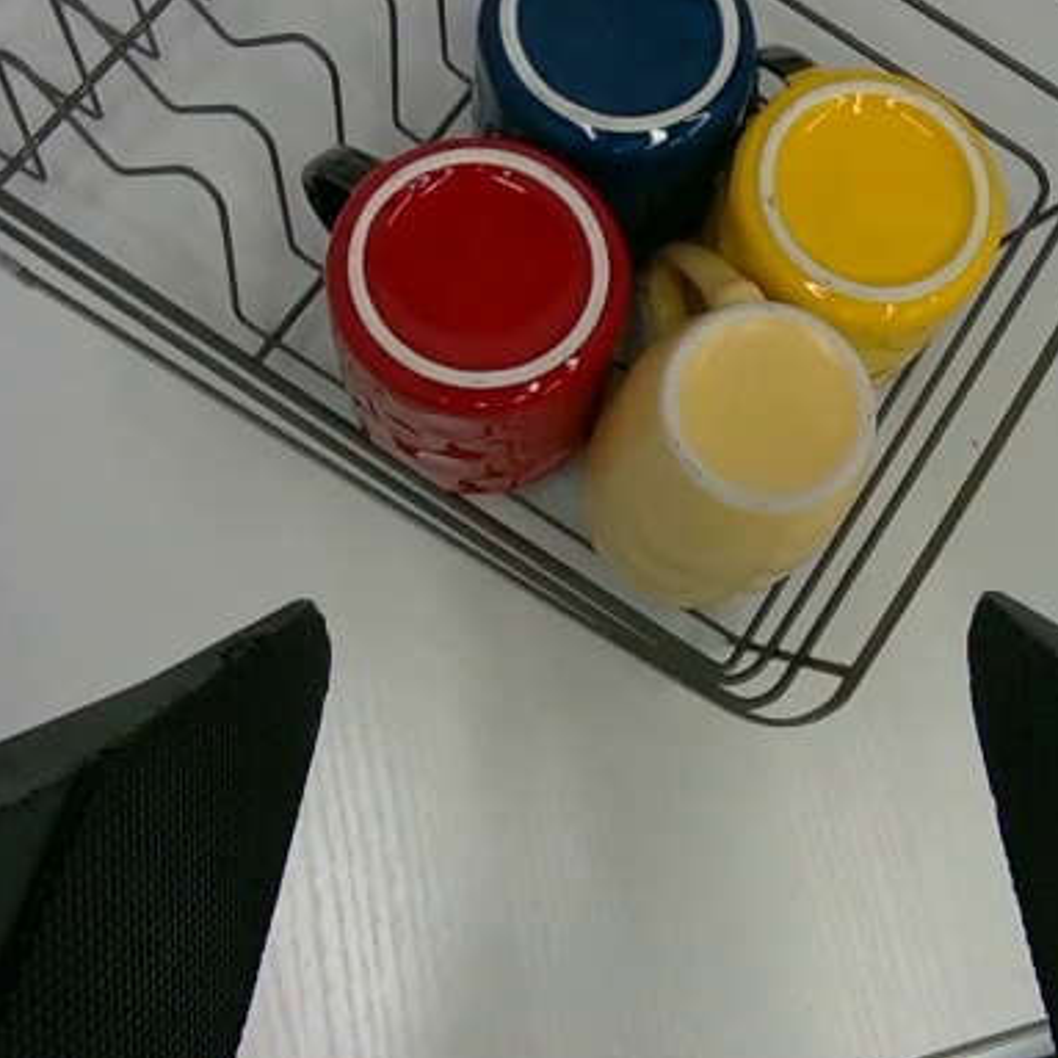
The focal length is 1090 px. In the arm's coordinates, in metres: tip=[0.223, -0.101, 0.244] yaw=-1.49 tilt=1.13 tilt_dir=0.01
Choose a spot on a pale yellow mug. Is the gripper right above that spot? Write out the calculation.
Pale yellow mug: pixel (730, 446)
Where the gripper would land: (559, 702)
Offset right in the image ≈ 0.037 m
Offset up in the image ≈ 0.057 m
Image right, in the arm's axes = (cos(yaw), sin(yaw)) = (cos(-1.49), sin(-1.49)) = (0.081, -0.997)
Image up, in the arm's axes = (-sin(yaw), cos(yaw)) = (0.997, 0.081)
Move = offset right × image right + offset up × image up = 0.037 × (0.081, -0.997) + 0.057 × (0.997, 0.081) = (0.060, -0.032) m
New position = tip + move = (0.223, -0.101) + (0.060, -0.032) = (0.283, -0.133) m
Distance to move = √(0.060² + (-0.032)²) = 0.068 m
Lined up (within 0.02 m)? 0.068 ≥ 0.02, so no
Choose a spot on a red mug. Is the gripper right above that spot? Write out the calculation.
Red mug: pixel (479, 261)
Where the gripper would land: (559, 702)
Offset right in the image ≈ -0.028 m
Offset up in the image ≈ 0.112 m
Image right, in the arm's axes = (cos(yaw), sin(yaw)) = (cos(-1.49), sin(-1.49)) = (0.081, -0.997)
Image up, in the arm's axes = (-sin(yaw), cos(yaw)) = (0.997, 0.081)
Move = offset right × image right + offset up × image up = -0.028 × (0.081, -0.997) + 0.112 × (0.997, 0.081) = (0.109, 0.037) m
New position = tip + move = (0.223, -0.101) + (0.109, 0.037) = (0.332, -0.064) m
Distance to move = √(0.109² + 0.037²) = 0.115 m
Lined up (within 0.02 m)? 0.115 ≥ 0.02, so no
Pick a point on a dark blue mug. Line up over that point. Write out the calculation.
Dark blue mug: pixel (614, 26)
Where the gripper would land: (559, 702)
Offset right in the image ≈ 0.008 m
Offset up in the image ≈ 0.188 m
Image right, in the arm's axes = (cos(yaw), sin(yaw)) = (cos(-1.49), sin(-1.49)) = (0.081, -0.997)
Image up, in the arm's axes = (-sin(yaw), cos(yaw)) = (0.997, 0.081)
Move = offset right × image right + offset up × image up = 0.008 × (0.081, -0.997) + 0.188 × (0.997, 0.081) = (0.188, 0.007) m
New position = tip + move = (0.223, -0.101) + (0.188, 0.007) = (0.411, -0.094) m
Distance to move = √(0.188² + 0.007²) = 0.188 m
Lined up before moving (within 0.02 m)? 0.188 ≥ 0.02, so no
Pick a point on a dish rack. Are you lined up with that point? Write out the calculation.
Dish rack: pixel (87, 37)
Where the gripper would land: (559, 702)
Offset right in the image ≈ -0.175 m
Offset up in the image ≈ 0.237 m
Image right, in the arm's axes = (cos(yaw), sin(yaw)) = (cos(-1.49), sin(-1.49)) = (0.081, -0.997)
Image up, in the arm's axes = (-sin(yaw), cos(yaw)) = (0.997, 0.081)
Move = offset right × image right + offset up × image up = -0.175 × (0.081, -0.997) + 0.237 × (0.997, 0.081) = (0.222, 0.194) m
New position = tip + move = (0.223, -0.101) + (0.222, 0.194) = (0.445, 0.093) m
Distance to move = √(0.222² + 0.194²) = 0.295 m
Lined up (within 0.02 m)? 0.295 ≥ 0.02, so no
